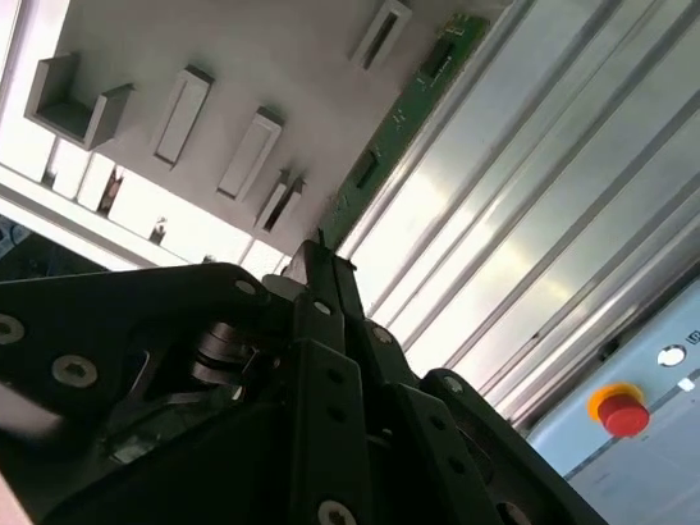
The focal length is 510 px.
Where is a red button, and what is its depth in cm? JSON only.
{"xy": [620, 411], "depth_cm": 34.1}
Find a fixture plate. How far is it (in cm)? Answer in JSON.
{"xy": [264, 64], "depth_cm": 28.7}
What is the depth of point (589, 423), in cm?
37.1
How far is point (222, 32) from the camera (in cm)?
28.0
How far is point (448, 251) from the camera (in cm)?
34.7
